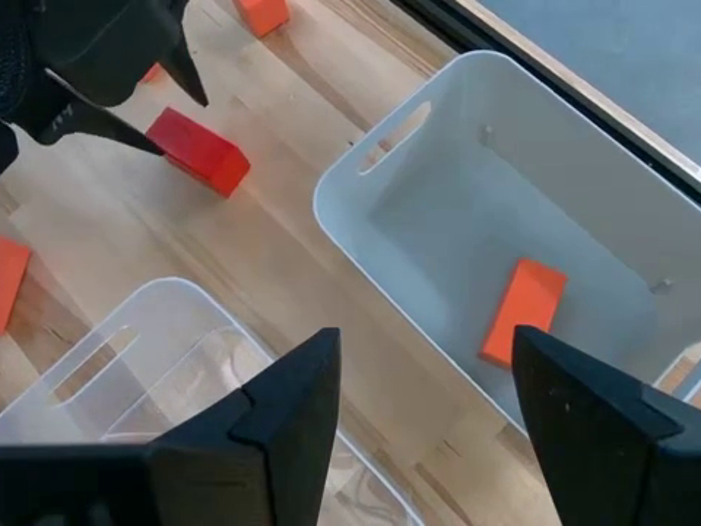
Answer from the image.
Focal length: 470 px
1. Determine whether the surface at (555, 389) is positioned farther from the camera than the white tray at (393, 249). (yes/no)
no
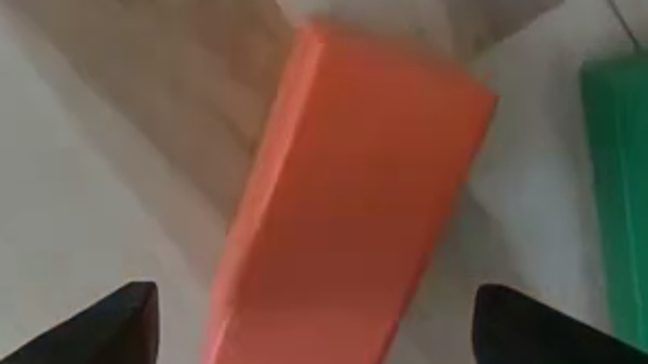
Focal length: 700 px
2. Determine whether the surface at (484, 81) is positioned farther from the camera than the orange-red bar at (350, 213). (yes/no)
yes
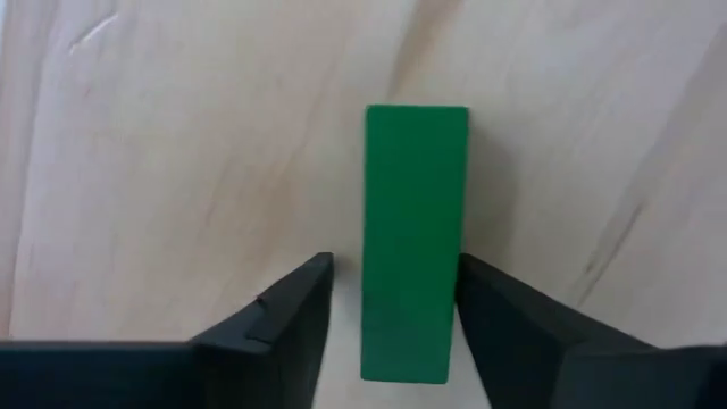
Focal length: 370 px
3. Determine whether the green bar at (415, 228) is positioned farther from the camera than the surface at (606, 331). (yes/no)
yes
